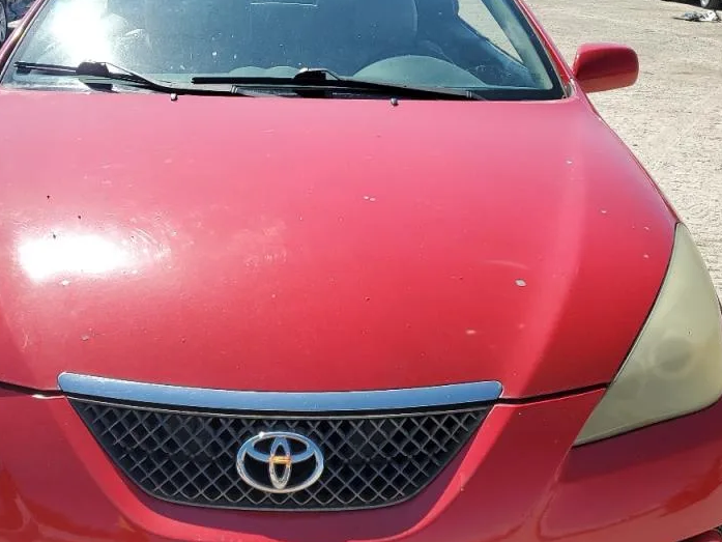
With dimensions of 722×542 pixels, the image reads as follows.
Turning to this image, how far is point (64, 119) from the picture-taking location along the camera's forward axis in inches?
98.7

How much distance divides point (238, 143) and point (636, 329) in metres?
1.00

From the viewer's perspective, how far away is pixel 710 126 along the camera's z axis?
7.98 meters

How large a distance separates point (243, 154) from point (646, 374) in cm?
100

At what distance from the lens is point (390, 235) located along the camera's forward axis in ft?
6.61

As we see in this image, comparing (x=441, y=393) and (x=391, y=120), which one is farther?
(x=391, y=120)

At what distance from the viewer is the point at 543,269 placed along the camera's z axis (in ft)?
6.41

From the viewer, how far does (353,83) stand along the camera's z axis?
9.35 feet

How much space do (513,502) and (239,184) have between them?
0.90 metres

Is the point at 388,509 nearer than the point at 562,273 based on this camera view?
Yes

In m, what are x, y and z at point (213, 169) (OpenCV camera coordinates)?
(-0.32, -0.22, 2.23)

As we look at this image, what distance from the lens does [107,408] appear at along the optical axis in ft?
5.38

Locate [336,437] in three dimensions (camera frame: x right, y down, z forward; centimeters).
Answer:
(-4, 26, 164)

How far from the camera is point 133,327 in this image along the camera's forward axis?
68.1 inches

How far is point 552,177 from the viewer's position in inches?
90.9

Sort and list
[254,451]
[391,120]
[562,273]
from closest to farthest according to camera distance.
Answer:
[254,451] < [562,273] < [391,120]

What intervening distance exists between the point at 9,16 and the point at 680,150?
8390 millimetres

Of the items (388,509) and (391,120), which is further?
(391,120)

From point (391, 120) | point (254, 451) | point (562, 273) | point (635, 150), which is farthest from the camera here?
point (635, 150)

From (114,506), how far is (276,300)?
17.7 inches

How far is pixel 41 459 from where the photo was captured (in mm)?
1603

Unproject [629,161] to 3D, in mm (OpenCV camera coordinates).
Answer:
(631, -257, 2504)

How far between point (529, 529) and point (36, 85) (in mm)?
1843
